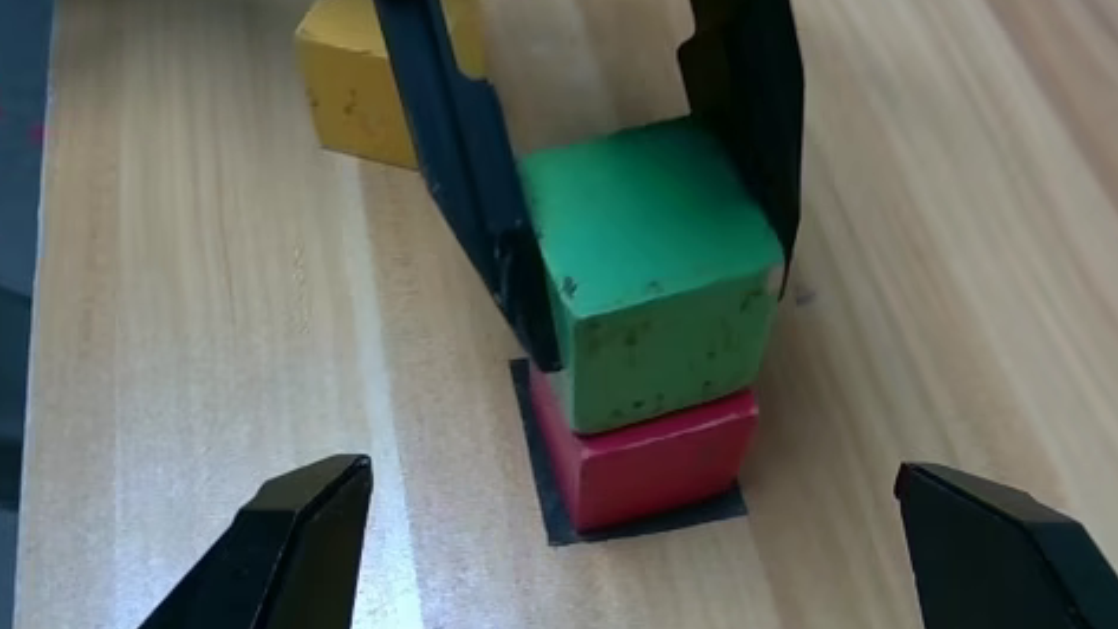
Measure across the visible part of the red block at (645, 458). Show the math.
Actual size: about 4.5 cm
Opposite edges: (549, 450), (740, 467)
Size in pixels = sqrt((740 - 549)^2 + (467 - 450)^2) = 192 px
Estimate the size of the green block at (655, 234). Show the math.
Actual size: about 5.7 cm
Opposite edges: (637, 128), (686, 408)
Size in pixels = sqrt((686 - 637)^2 + (408 - 128)^2) = 284 px
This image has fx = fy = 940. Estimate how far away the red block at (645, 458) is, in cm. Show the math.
Depth = focal length * actual size / size in pixels = 940 * 4.5 / 192 = 22.0 cm
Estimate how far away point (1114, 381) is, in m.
0.253
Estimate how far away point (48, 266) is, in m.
0.261
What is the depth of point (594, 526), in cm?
22.6
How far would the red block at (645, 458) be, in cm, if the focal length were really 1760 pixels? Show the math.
Depth = focal length * actual size / size in pixels = 1760 * 4.5 / 192 = 41.2 cm
